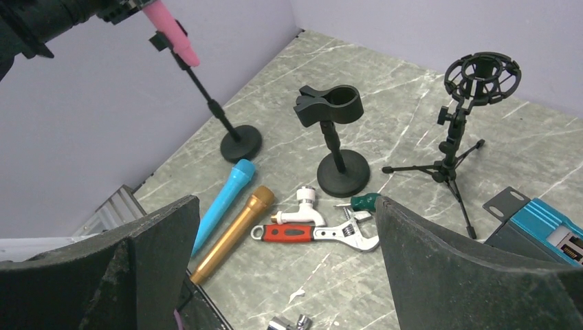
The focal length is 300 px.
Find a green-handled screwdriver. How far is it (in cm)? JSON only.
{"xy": [361, 203], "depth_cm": 56.0}
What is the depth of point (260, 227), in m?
0.61
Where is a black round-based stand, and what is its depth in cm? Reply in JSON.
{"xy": [241, 149], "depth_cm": 72.6}
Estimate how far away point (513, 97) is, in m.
0.61
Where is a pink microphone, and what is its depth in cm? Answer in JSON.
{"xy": [183, 44], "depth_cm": 48.4}
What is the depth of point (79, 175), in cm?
70.9
